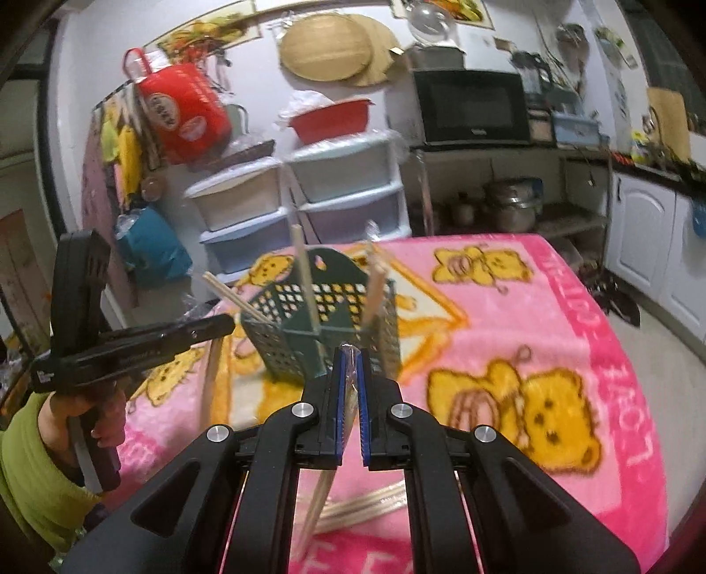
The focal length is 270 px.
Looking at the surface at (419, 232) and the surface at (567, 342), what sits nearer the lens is the surface at (567, 342).
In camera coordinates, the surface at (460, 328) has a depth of thirty-six centimetres.
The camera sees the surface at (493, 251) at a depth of fifty-six centimetres.
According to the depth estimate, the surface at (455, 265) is fifty-four centimetres from the camera.
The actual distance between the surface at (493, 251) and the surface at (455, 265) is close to twelve centimetres.
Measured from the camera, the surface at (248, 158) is seventy-six centimetres away.
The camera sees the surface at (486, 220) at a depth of one hundred four centimetres.
